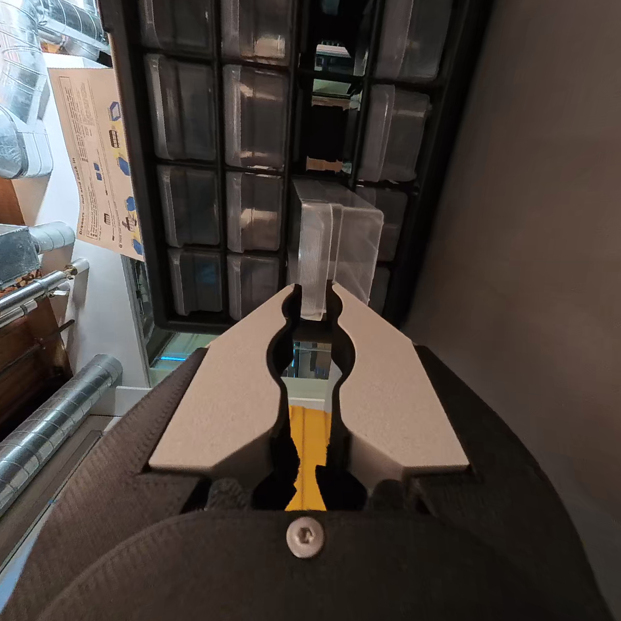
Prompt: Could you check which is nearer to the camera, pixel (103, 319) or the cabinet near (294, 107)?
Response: the cabinet near (294, 107)

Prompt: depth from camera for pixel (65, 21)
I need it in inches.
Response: 87.8 in

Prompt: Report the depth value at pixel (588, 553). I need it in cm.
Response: 9.6 cm

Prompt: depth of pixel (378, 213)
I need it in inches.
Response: 5.8 in

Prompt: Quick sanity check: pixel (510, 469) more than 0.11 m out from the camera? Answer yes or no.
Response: no

